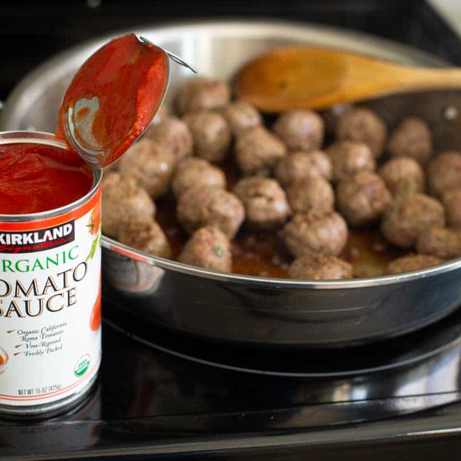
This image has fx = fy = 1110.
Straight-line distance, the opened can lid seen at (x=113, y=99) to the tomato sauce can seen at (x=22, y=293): 9.6 cm.
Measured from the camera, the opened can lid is 50.1 cm away.
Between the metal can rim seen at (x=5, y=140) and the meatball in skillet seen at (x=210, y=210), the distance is 18.8 cm.
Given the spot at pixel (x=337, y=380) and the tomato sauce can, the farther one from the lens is the spot at pixel (x=337, y=380).
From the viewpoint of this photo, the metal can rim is 51.1 cm away.
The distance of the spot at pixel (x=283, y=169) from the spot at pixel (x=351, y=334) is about 18.4 cm.
